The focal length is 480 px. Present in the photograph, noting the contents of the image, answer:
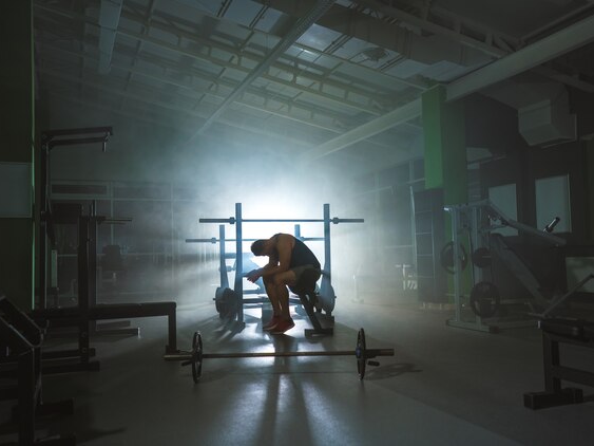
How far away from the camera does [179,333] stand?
478 centimetres

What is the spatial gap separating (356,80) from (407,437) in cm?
649

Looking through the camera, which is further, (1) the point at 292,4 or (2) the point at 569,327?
(1) the point at 292,4

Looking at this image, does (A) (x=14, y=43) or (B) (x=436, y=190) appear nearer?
(A) (x=14, y=43)

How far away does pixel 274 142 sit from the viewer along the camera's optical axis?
11.8m

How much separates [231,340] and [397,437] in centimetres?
258

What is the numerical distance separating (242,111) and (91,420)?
28.3 feet

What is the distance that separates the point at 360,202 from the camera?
38.2 ft

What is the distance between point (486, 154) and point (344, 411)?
6765 mm

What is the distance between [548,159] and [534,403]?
5.69 meters

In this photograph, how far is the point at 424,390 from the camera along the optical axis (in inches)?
104

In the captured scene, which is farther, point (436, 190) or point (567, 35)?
point (436, 190)

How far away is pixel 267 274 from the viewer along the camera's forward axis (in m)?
4.44

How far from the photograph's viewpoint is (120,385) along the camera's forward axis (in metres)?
2.85

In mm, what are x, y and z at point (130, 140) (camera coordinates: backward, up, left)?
(-10960, 1914, 3855)

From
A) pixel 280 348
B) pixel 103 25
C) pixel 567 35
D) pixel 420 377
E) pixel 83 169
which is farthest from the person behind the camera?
pixel 83 169

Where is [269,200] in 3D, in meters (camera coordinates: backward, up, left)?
(-11.67, 0.56, 0.67)

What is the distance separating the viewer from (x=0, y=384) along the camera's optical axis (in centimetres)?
300

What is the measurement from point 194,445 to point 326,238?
12.2ft

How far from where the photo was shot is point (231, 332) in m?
4.78

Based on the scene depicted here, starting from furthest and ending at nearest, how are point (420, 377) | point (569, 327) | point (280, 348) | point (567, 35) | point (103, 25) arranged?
point (103, 25) → point (567, 35) → point (280, 348) → point (420, 377) → point (569, 327)

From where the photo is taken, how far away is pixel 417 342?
4.07 m

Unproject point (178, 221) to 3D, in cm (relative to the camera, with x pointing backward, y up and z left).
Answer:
(-1118, 4, 278)
